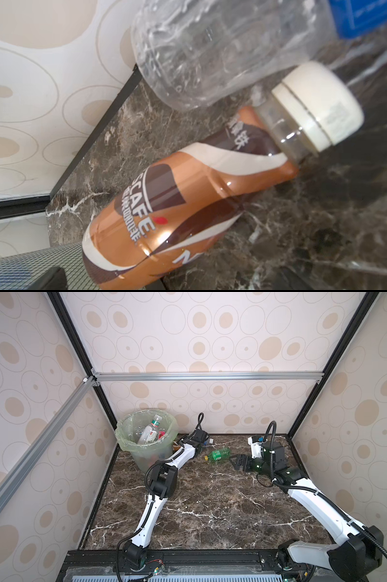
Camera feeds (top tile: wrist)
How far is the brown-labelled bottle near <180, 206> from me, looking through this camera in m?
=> ~0.100 meters.
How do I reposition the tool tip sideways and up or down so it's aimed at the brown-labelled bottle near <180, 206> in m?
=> 0.006 meters right, then 0.024 meters up.
